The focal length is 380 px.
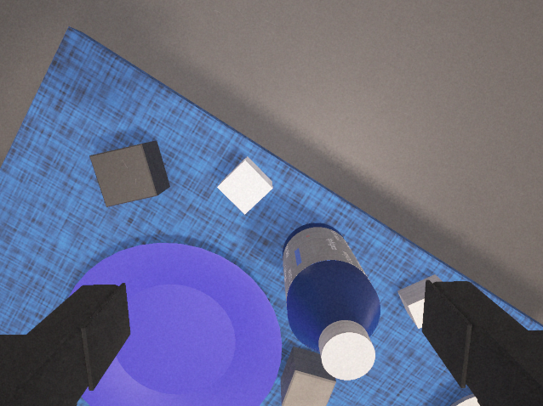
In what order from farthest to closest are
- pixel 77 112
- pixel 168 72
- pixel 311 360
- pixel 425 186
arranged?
pixel 425 186 → pixel 168 72 → pixel 311 360 → pixel 77 112

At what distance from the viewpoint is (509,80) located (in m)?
0.931

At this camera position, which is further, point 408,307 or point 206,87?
point 206,87

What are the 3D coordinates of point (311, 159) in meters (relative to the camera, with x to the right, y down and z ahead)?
(0.103, -0.112, 0.972)

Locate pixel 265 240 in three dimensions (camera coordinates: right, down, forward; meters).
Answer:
(-0.005, 0.036, 0.368)

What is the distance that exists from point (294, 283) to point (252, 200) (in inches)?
3.53

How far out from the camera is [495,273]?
1043 mm

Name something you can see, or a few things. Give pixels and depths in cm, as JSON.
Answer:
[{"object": "bottle", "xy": [330, 300], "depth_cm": 23.7}, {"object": "block", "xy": [246, 185], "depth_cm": 32.2}, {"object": "plate", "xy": [187, 331], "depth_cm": 38.4}]

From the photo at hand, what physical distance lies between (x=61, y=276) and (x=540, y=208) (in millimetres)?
1107

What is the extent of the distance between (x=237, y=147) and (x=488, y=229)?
91.0cm

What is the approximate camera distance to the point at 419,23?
902 mm

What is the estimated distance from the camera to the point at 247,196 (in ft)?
1.063

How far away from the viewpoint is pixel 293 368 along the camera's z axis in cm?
36.4

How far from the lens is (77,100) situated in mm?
338

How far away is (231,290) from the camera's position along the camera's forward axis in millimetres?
367

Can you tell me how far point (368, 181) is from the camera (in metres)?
0.985

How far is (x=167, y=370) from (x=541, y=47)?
1.067m
